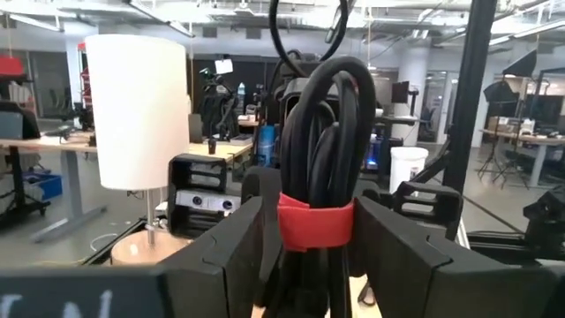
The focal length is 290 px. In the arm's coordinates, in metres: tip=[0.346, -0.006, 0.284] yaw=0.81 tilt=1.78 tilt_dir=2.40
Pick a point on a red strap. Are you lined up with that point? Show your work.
Red strap: at (315, 223)
Going straight down, the gripper lands at: (304, 283)
Error right in the image ≈ 0.001 m
Error up in the image ≈ -0.014 m (measured in the arm's xy plane; from this camera angle, the point appears above the landing spot)
Image right, in the arm's axes = (cos(yaw), sin(yaw)) = (cos(0.81), sin(0.81)) = (0.689, 0.724)
Image up, in the arm's axes = (-sin(yaw), cos(yaw)) = (-0.724, 0.689)
Move = error right × image right + error up × image up = 0.001 × (0.689, 0.724) + (-0.014) × (-0.724, 0.689) = (0.011, -0.009) m
Target = tip + move = (0.346, -0.006) + (0.011, -0.009) = (0.357, -0.015) m
Length of the move = √(0.011² + (-0.009)²) = 0.014 m
Lined up (within 0.02 m)? 0.014 < 0.02, so yes
